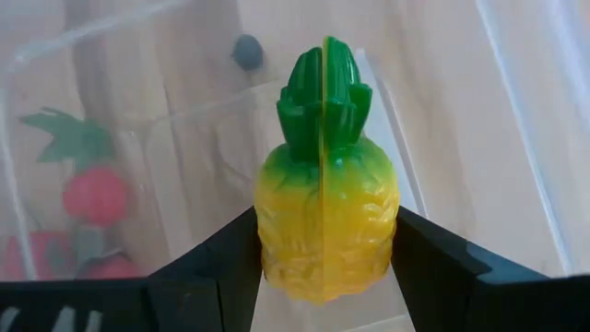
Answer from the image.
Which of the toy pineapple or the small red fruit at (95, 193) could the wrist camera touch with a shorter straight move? The toy pineapple
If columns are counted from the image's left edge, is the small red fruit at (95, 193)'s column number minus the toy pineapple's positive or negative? Negative
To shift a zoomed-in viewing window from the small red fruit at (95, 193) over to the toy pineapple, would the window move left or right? Right
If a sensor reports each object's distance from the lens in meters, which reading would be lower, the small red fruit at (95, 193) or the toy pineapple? The toy pineapple
